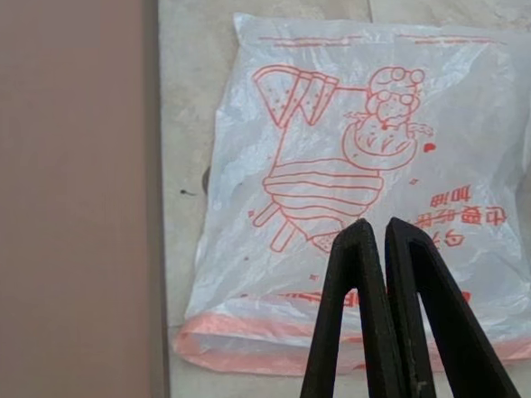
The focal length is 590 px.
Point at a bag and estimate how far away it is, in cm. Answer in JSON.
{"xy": [377, 114], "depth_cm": 74.2}
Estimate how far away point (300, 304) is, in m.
0.596
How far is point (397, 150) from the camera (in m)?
0.720
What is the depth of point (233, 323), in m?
0.587
